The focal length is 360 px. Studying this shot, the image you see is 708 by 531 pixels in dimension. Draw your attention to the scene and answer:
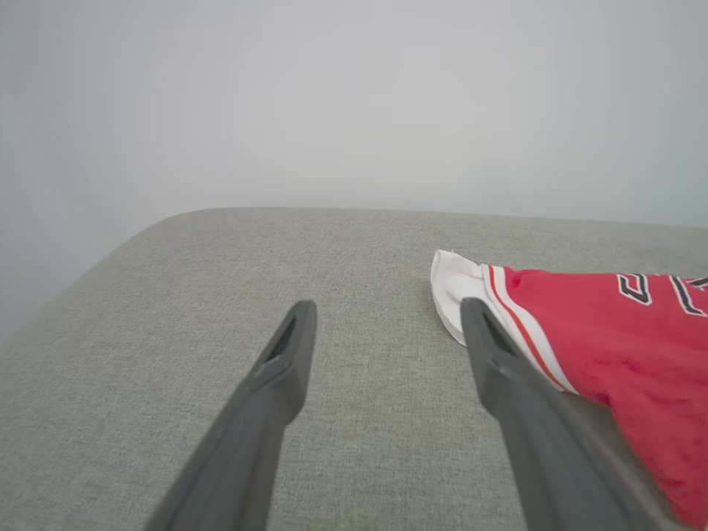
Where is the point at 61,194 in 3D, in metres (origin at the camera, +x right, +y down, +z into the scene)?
(-0.504, -0.123, 0.660)

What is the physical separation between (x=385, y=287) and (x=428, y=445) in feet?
0.44

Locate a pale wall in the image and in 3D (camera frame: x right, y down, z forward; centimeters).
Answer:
(363,95), at (1.4, -23.9, 50.4)

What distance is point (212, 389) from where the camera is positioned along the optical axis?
0.24 meters

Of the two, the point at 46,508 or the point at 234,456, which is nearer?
the point at 234,456

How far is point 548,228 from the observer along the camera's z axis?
36.8 centimetres

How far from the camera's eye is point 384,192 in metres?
0.58

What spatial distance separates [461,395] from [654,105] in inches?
20.92

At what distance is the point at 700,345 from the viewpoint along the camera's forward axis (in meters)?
0.20

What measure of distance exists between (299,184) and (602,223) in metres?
0.43

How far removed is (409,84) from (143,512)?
0.51 meters

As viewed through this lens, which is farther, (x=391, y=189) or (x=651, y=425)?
(x=391, y=189)

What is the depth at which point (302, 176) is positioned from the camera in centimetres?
58.2

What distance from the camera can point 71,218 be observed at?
68.3 centimetres

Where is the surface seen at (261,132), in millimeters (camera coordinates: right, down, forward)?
(-138, -200, 554)

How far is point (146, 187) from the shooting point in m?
0.63

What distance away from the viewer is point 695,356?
0.18 m

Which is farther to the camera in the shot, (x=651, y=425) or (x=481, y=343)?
(x=651, y=425)
